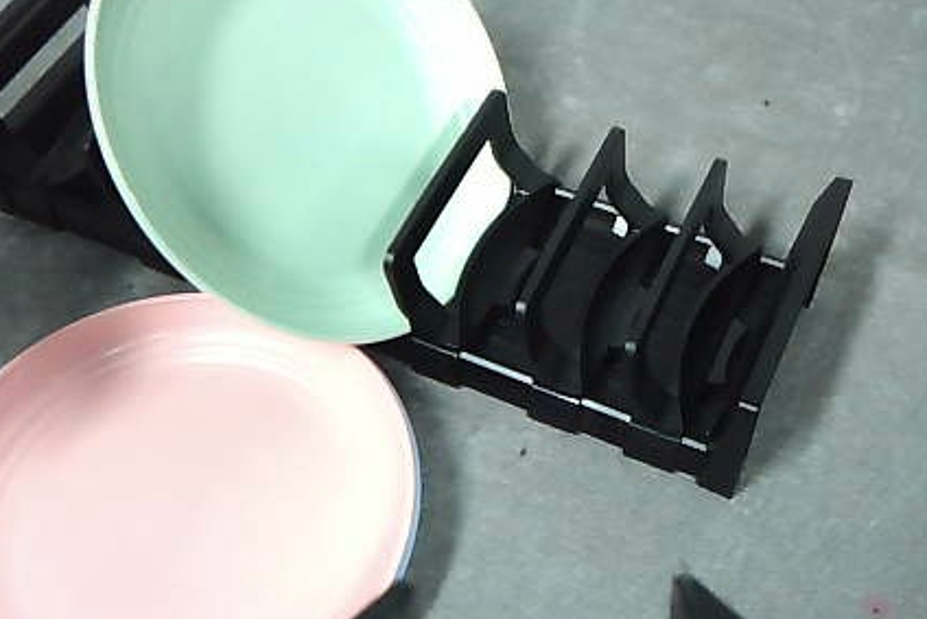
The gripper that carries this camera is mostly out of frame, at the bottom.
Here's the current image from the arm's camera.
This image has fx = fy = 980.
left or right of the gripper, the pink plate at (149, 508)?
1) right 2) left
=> 2) left
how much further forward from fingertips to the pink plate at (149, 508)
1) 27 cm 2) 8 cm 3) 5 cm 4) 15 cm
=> 1) 27 cm
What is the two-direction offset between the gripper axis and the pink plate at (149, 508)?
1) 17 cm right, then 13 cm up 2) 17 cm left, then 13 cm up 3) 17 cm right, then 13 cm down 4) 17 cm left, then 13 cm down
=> 4) 17 cm left, then 13 cm down
